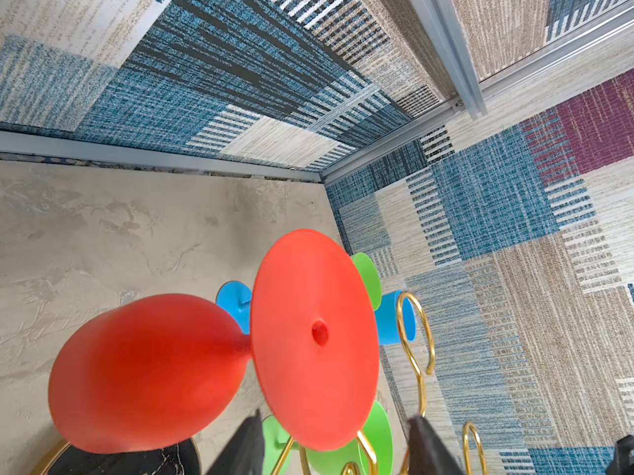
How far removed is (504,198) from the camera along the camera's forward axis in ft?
2.188

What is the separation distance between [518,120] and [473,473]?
0.747 m

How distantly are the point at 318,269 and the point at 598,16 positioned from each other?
2.355 feet

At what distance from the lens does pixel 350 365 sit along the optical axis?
0.437 feet

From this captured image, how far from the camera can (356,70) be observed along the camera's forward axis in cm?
48.4

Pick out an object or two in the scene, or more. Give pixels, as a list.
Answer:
- red wine glass [148, 369]
- wine glass rack [414, 338]

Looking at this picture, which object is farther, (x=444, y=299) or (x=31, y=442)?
(x=444, y=299)

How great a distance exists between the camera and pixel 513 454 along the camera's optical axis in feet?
2.276

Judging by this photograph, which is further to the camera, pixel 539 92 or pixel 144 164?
pixel 539 92

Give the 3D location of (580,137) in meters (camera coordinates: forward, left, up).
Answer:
(0.589, -0.490, 0.173)

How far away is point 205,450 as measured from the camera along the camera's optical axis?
389 mm

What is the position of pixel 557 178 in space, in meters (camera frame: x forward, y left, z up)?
(0.613, -0.465, 0.106)

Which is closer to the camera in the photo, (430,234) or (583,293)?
(583,293)

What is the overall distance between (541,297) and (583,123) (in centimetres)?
31.7

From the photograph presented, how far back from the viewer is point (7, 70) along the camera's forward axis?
301mm

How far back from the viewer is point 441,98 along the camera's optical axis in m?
0.667

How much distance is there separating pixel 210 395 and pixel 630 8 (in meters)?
0.797

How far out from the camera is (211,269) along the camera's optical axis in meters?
0.477
